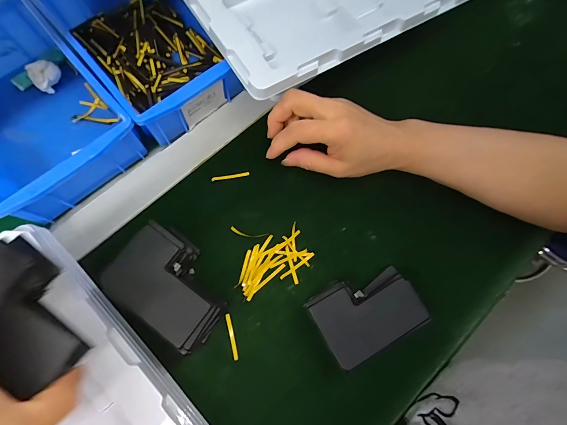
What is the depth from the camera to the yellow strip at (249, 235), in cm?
30.6
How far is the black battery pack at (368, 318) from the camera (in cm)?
27.9
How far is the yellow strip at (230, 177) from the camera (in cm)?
32.3
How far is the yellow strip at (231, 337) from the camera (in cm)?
27.9
